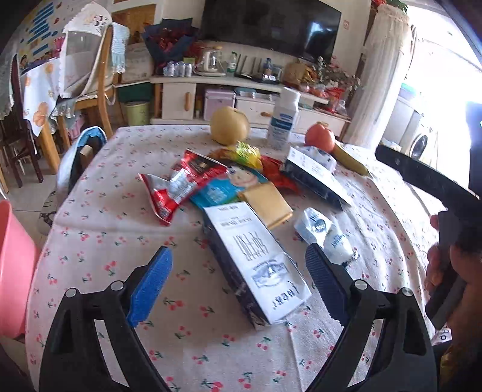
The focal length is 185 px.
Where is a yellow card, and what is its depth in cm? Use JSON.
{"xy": [266, 200], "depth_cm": 24.1}
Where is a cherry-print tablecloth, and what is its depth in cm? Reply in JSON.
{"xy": [99, 223], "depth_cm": 18.6}
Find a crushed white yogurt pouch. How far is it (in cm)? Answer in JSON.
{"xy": [327, 234], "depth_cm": 21.8}
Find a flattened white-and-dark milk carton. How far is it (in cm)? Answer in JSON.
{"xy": [255, 259], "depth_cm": 15.7}
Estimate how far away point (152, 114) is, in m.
1.257
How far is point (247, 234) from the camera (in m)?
0.178
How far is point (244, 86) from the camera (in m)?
1.241
